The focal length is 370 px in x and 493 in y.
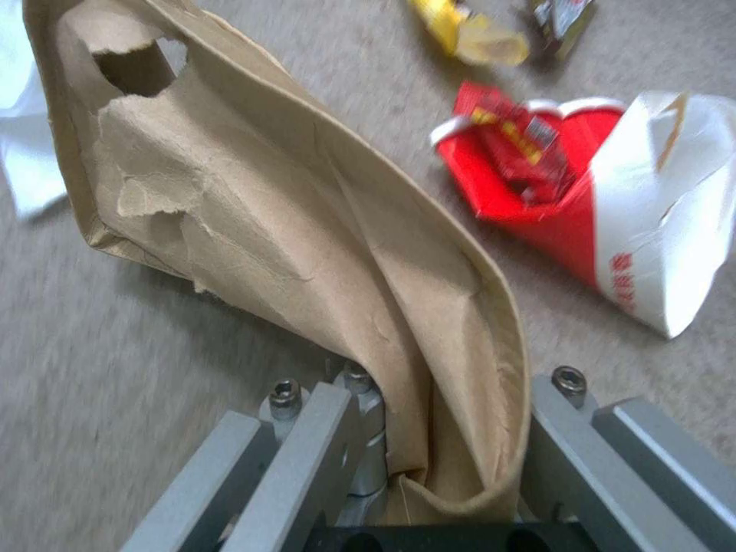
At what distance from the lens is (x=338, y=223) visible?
10.6 cm

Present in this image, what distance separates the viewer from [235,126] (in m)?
0.108

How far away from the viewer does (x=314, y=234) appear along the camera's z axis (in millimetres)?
106

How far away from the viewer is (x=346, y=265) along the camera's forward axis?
106 millimetres

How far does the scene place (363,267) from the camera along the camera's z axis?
0.345 ft

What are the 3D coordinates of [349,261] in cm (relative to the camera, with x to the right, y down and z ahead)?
(-0.5, -0.3, 10.6)

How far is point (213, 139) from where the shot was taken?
110 mm

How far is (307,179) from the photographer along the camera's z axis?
0.351 feet

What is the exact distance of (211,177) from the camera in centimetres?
10.7

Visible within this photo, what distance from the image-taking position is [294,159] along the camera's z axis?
10.7 centimetres
